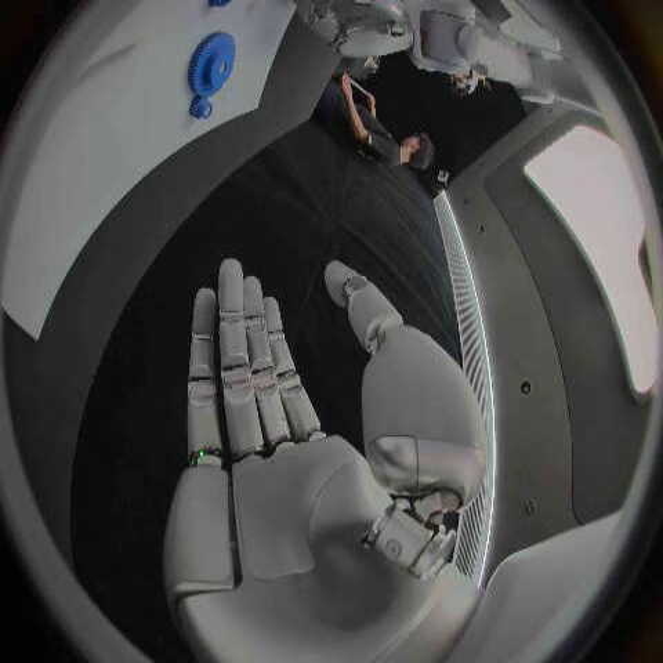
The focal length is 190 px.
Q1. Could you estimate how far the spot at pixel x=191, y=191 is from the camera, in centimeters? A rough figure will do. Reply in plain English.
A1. 21 centimeters, roughly.

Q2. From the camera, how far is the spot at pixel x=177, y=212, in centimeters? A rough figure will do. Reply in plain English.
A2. 20 centimeters from the camera.

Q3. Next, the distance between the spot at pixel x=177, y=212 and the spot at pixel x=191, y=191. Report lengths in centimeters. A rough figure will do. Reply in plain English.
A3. They're about 3 centimeters apart.

